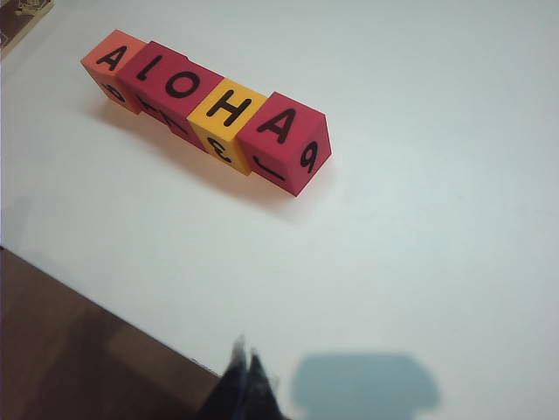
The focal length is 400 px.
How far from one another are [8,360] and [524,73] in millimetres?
1408

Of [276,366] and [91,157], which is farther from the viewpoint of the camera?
[91,157]

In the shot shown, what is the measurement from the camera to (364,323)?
0.885ft

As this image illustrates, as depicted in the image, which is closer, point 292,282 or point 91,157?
point 292,282

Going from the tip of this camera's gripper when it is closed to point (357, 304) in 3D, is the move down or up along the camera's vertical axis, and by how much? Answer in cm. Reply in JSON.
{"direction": "down", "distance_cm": 3.0}

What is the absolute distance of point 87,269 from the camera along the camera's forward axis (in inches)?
13.15

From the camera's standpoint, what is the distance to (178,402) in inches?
39.19

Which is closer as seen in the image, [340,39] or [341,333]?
[341,333]

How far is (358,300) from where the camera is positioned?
27.7 centimetres

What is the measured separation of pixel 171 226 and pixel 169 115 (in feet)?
0.319

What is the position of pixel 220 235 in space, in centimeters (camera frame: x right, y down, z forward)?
(-5.2, 2.2, 32.4)

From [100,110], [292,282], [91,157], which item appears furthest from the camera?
[100,110]

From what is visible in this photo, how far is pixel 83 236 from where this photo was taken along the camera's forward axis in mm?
351

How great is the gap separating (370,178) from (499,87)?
137 mm

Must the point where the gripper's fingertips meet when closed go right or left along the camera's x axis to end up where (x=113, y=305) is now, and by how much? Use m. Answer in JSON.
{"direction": "left", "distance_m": 0.126}

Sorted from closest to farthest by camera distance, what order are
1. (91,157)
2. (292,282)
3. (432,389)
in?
(432,389)
(292,282)
(91,157)

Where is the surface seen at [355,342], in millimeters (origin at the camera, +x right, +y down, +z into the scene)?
(47, 89, 265)

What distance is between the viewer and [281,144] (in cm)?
29.2

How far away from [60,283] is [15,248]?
0.223 feet

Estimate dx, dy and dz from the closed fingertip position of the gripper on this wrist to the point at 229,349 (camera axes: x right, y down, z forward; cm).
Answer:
(-3.0, 6.2, 18.4)

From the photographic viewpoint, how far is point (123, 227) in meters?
0.347

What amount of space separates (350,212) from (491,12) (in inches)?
9.72

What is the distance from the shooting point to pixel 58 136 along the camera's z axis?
0.420 m

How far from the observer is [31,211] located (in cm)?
37.8

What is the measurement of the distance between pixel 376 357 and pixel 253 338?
3.30 inches

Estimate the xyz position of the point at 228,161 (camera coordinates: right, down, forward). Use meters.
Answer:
(-0.049, -0.041, 0.347)

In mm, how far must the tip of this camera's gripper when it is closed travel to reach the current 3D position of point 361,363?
184
